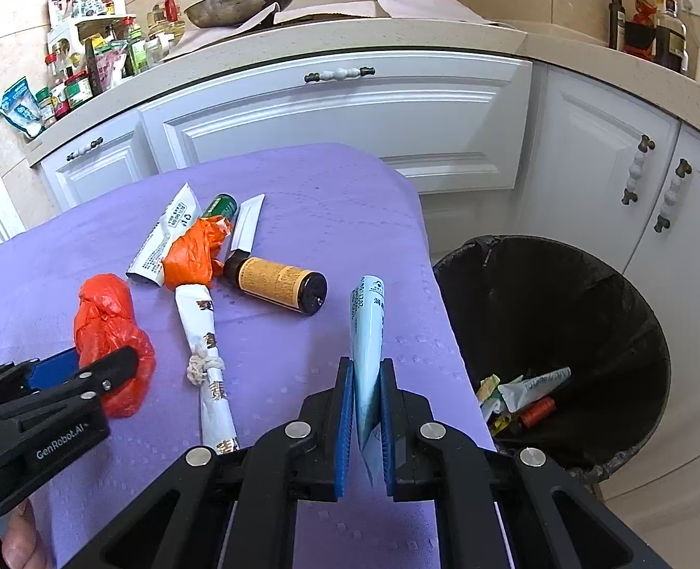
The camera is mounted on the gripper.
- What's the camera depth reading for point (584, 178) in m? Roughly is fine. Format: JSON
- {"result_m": 0.45}
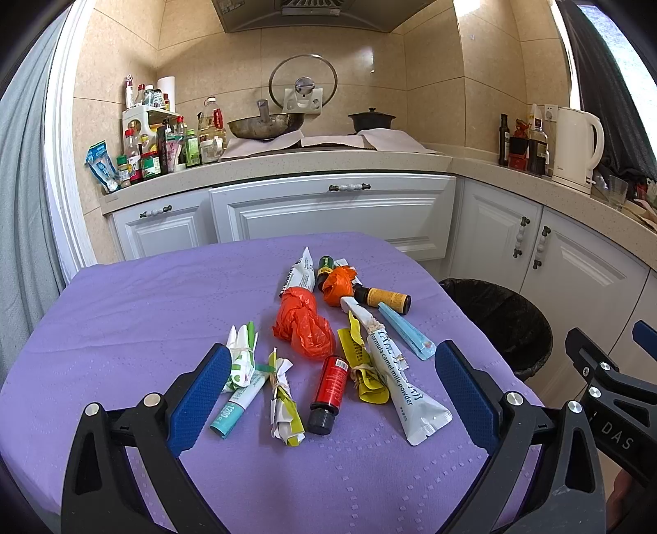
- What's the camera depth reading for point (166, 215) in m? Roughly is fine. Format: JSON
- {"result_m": 0.64}
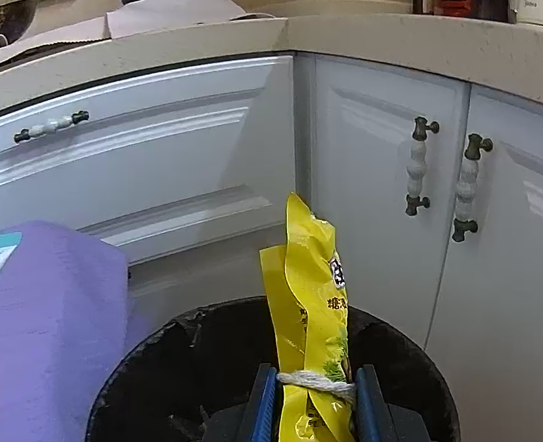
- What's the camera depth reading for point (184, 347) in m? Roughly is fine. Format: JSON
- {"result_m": 0.35}
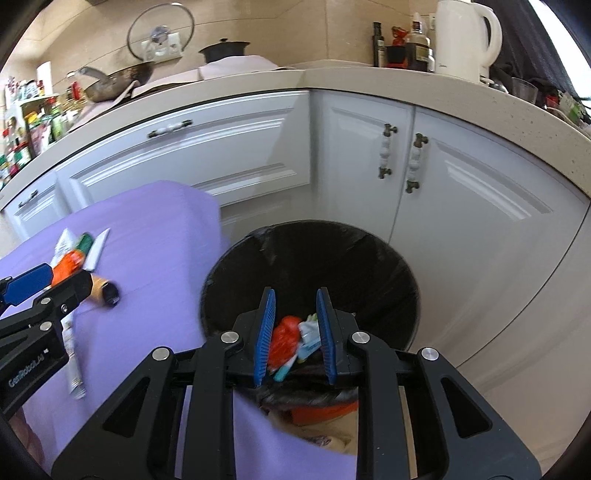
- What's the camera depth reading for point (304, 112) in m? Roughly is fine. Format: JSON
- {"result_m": 0.59}
